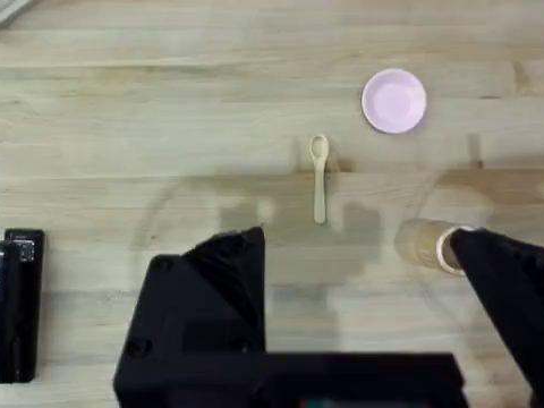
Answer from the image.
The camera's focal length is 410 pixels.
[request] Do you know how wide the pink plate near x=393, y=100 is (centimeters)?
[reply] 7.9 centimeters or so.
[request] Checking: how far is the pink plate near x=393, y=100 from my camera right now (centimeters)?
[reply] The pink plate near x=393, y=100 sits about 51.0 centimeters away.
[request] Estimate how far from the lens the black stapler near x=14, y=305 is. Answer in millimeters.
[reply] 444 millimeters or so.
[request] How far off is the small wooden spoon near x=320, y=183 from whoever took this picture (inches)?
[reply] Approximately 20.0 inches.
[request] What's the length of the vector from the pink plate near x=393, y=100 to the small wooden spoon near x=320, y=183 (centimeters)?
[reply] Just about 13.7 centimeters.
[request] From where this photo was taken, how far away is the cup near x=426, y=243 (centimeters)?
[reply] That's 48.5 centimeters.
